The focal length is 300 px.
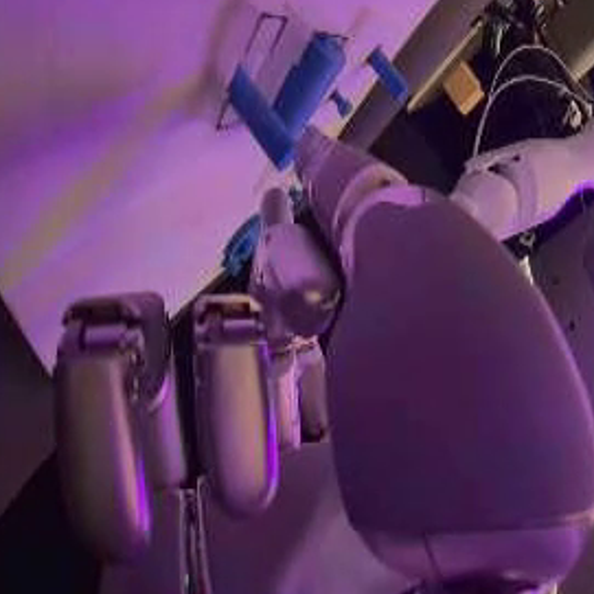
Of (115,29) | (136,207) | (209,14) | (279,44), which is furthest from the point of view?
(136,207)

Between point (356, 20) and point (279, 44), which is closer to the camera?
point (279, 44)

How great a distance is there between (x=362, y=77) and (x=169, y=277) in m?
0.24

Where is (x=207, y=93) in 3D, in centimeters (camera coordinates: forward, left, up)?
(12.9, 4.7, 7.8)

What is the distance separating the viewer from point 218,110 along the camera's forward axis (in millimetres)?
146

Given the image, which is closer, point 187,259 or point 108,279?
point 108,279

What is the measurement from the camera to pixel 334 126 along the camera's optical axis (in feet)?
1.04

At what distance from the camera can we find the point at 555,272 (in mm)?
2098

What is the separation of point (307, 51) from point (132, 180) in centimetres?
10.2

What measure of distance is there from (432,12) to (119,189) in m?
0.36

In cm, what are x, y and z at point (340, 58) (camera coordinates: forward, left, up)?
(13.4, -2.0, 10.1)

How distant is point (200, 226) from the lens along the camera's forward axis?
0.796 feet

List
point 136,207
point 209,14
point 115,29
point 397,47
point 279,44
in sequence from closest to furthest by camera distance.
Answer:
point 115,29, point 209,14, point 279,44, point 136,207, point 397,47

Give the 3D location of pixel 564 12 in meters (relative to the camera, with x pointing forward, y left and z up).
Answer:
(0.687, -1.152, 1.020)

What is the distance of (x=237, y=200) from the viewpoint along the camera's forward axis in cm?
26.8

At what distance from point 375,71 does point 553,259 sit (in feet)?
10.32

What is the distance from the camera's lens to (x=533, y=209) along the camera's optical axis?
0.33 meters

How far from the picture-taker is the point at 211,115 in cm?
14.5

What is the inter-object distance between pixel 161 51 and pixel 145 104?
0.02 m

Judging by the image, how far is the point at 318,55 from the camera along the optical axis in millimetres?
127

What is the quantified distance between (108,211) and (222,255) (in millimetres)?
230

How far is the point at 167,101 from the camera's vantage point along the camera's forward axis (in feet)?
0.38

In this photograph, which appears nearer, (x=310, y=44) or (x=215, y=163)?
(x=310, y=44)
